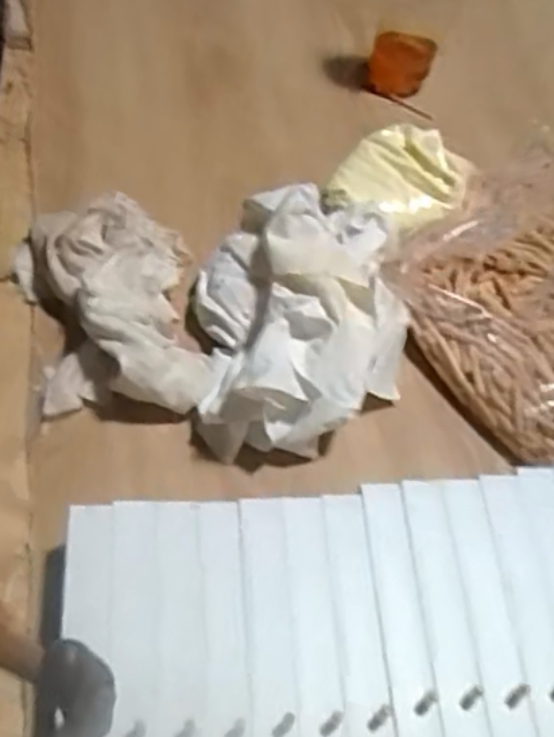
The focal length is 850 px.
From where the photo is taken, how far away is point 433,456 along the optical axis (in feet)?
1.99

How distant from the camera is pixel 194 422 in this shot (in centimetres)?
59.6

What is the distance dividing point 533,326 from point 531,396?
0.07 meters

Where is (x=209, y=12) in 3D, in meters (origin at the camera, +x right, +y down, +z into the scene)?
(-0.072, -0.371, 0.932)

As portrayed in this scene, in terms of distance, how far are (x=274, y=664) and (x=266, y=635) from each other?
1.7cm

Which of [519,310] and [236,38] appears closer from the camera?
[519,310]

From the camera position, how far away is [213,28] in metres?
0.91

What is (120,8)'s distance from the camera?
935 mm

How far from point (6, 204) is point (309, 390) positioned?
32.0 centimetres

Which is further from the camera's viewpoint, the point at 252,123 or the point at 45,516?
the point at 252,123

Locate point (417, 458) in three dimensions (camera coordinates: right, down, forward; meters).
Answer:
(0.099, 0.065, 0.607)

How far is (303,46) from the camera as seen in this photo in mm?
883

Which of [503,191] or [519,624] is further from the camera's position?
[503,191]

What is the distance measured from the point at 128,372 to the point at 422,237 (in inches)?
10.44

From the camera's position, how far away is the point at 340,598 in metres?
0.47

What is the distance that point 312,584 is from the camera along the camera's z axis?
0.48 metres

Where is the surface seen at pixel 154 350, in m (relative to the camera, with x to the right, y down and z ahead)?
(-0.083, -0.011, 0.576)

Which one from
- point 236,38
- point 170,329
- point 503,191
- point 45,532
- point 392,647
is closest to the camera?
point 392,647

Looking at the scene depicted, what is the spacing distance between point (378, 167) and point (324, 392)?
256 millimetres

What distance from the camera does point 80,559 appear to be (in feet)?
1.55

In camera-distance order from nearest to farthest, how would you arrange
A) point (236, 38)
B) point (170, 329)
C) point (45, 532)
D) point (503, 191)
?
point (45, 532) → point (170, 329) → point (503, 191) → point (236, 38)

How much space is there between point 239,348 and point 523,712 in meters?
0.31

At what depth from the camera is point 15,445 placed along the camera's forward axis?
57.5 cm
